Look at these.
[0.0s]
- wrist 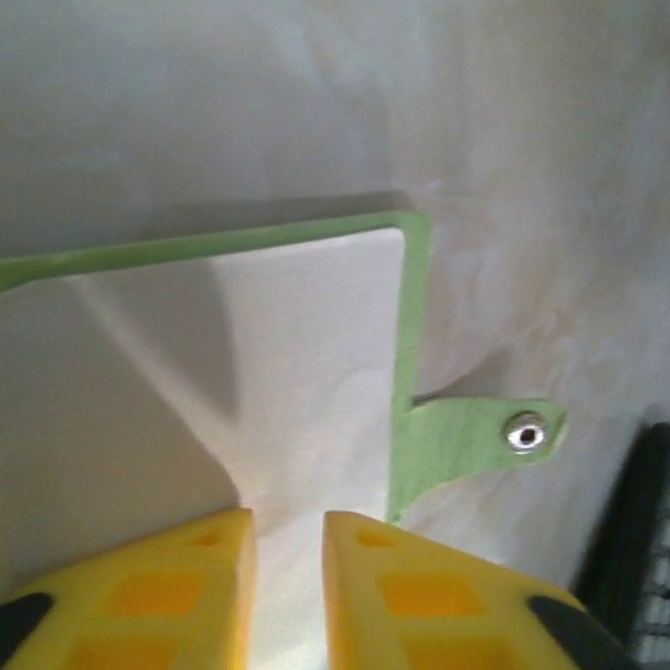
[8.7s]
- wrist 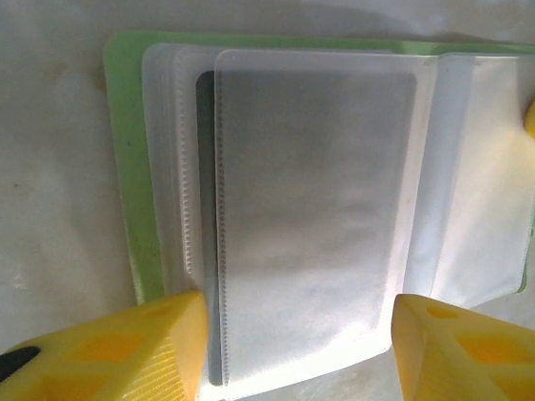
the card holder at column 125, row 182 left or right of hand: Left.
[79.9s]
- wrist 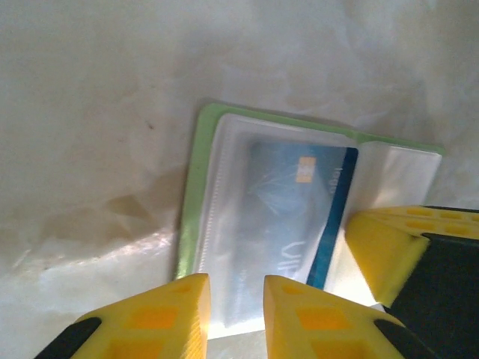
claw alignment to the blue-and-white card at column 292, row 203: 0.023 m to the right and 0.011 m up.
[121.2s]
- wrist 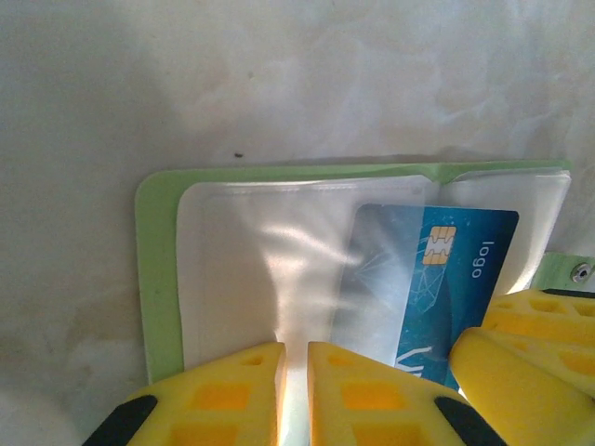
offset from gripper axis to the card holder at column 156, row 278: 0.026 m to the left and 0.032 m up.
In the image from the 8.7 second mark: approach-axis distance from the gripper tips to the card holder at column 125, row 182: 0.006 m.
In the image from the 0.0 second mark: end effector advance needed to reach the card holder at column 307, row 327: 0.015 m.
